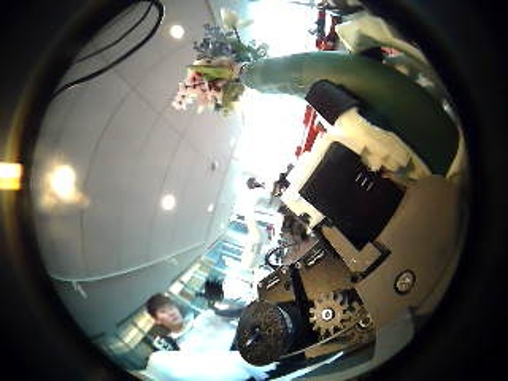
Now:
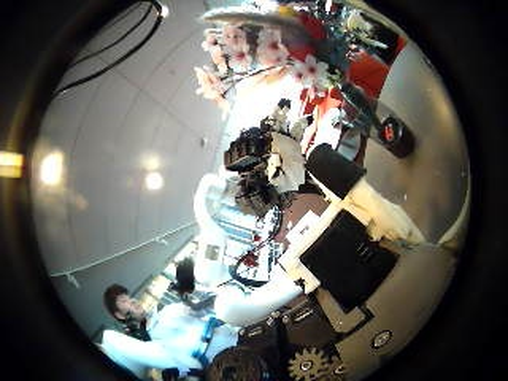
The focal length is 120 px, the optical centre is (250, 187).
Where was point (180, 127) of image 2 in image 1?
[194, 153]
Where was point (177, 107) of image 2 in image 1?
[192, 133]
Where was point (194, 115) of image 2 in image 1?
[207, 141]
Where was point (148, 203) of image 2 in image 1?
[161, 224]
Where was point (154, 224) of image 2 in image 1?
[166, 244]
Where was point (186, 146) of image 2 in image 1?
[199, 171]
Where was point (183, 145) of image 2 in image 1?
[196, 169]
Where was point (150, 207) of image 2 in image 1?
[163, 227]
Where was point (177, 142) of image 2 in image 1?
[191, 166]
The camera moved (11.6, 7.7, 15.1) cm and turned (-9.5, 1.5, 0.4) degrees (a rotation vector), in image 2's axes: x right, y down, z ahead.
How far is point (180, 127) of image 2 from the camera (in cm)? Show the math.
In image 1: (194, 153)
Lens distortion: too large to triangulate
Estimated depth ≈ 177.1 cm
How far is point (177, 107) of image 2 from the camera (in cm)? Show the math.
In image 1: (192, 133)
Lens distortion: too large to triangulate
Estimated depth ≈ 153.4 cm
